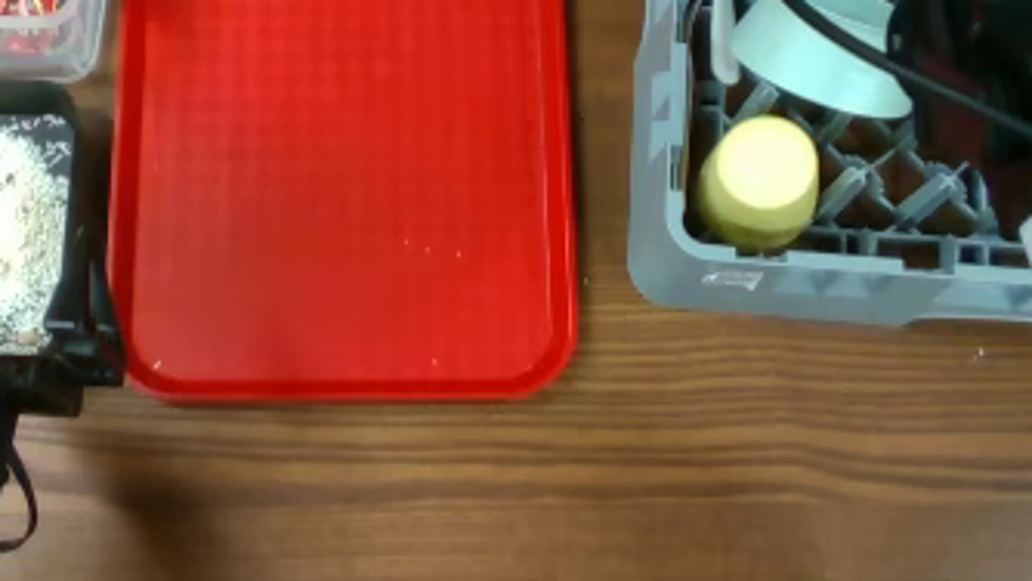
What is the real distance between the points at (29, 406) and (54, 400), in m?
0.027
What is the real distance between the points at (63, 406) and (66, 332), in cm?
4.9
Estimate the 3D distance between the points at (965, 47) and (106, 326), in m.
0.439
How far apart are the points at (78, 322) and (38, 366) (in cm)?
2.8
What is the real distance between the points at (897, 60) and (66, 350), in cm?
40.9
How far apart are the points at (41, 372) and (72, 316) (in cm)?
3.0
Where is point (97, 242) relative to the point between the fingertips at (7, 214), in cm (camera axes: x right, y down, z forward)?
5.0, 1.4, -1.4
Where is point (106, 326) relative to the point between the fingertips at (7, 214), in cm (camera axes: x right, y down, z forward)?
5.6, 5.7, -1.6
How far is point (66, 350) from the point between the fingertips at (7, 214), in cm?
9.3
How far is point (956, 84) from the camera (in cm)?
48.4
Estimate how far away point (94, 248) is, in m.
0.729
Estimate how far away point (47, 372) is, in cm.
68.6
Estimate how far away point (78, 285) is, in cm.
69.9
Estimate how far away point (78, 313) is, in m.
0.686
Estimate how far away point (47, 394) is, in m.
0.688
